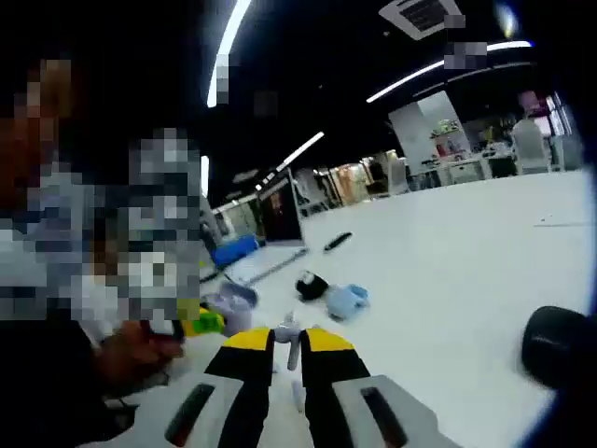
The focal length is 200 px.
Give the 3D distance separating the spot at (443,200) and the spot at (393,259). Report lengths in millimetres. about 387 millimetres
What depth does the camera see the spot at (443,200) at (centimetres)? about 48 centimetres
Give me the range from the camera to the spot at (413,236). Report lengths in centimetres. about 36 centimetres
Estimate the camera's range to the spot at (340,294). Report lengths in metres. about 0.24 metres
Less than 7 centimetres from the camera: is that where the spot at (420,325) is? no
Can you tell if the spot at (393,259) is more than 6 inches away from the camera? yes
